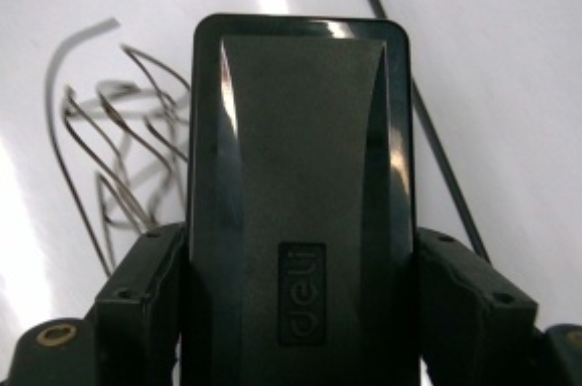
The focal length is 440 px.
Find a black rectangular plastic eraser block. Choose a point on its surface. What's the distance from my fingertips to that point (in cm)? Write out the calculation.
Where the fingertips would meet: pixel (283, 248), depth ≈ 11.2 cm
Black rectangular plastic eraser block: pixel (301, 314), depth ≈ 7.8 cm
Ahead = object depth − fingertip depth = 7.8 − 11.2 = -3.4 cm
Right of the fingertips ≈ 0.0 cm
Down from the fingertips ≈ 1.0 cm
Straight-line distance = √(ahead² + right² + down²) = √((-3.4)² + 0.0² + 1.0²) = 3.5 cm
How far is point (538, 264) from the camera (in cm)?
13.3
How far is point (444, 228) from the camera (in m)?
0.128
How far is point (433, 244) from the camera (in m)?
0.082
